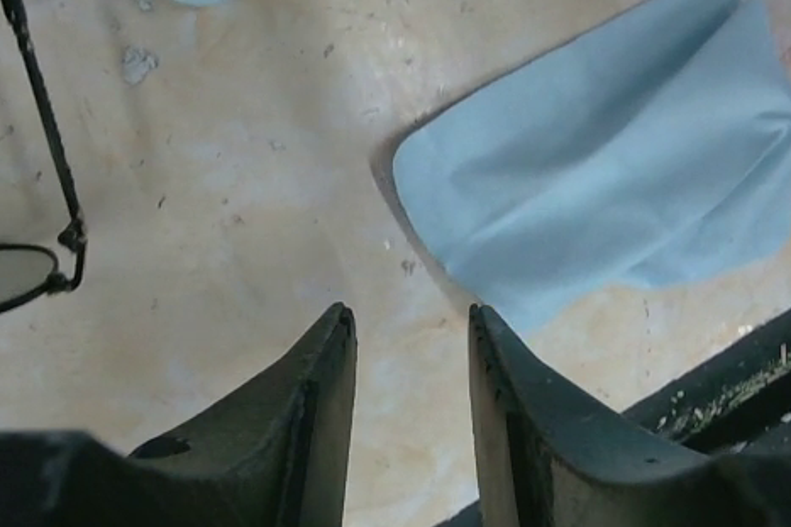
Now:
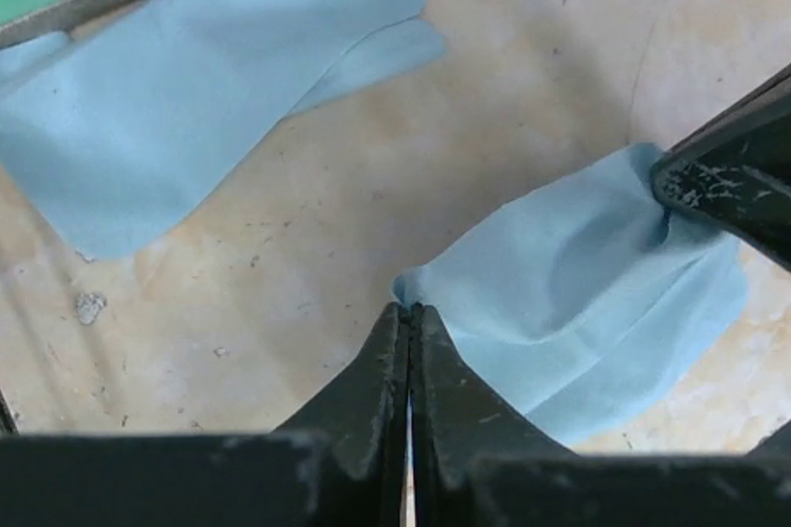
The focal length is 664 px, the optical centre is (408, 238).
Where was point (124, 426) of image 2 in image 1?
[160, 207]
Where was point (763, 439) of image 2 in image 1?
[757, 327]
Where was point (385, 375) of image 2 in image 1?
on the gripper
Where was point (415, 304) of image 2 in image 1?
moved
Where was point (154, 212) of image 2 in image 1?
out of view
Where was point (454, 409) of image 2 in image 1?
on the gripper
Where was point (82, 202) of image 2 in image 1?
out of view
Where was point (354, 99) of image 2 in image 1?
out of view
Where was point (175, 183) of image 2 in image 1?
out of view
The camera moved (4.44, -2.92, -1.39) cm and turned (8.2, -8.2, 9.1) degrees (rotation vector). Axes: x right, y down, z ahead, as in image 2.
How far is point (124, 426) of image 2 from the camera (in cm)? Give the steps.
Same point in image 1: (160, 207)
Lens distortion: small
Corrected for the turn = (160, 207) rotated by (-8.2, 8.2, -9.1) degrees = (268, 332)
Disparity in x = 268 - 124 = 144 px
Pixels from centre = 268 - 408 = -140 px
Depth = (focal length * move right - pixels from centre * move ahead) / disparity = (664 * 4.44 - (-140) * (-1.39)) / 144 = (2948.16 - 194.6) / 144 = 2753.56 / 144 = 19.1 cm
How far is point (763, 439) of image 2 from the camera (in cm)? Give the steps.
Same point in image 1: (757, 327)
Lens distortion: small
Corrected for the turn = (757, 327) rotated by (-8.2, 8.2, -9.1) degrees = (920, 367)
Disparity in x = 920 - 763 = 157 px
Pixels from centre = 920 - 408 = 512 px
Depth = (focal length * move right - pixels from centre * move ahead) / disparity = (664 * 4.44 - 512 * (-1.39)) / 157 = (2948.16 - (-711.68)) / 157 = 3659.84 / 157 = 23.3 cm
